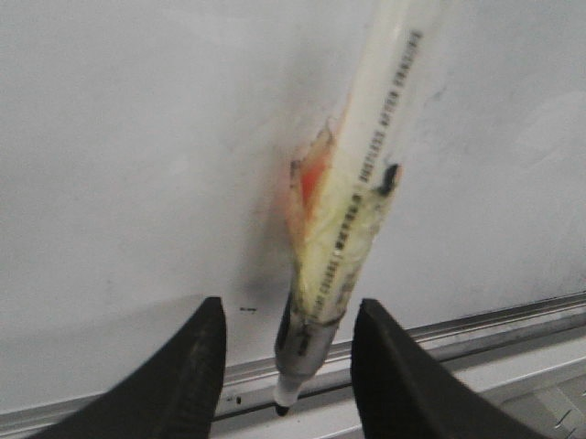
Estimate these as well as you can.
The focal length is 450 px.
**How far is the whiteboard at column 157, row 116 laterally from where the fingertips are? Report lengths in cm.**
Left: 2.7 centimeters

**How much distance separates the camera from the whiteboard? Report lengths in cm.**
9.1 centimeters

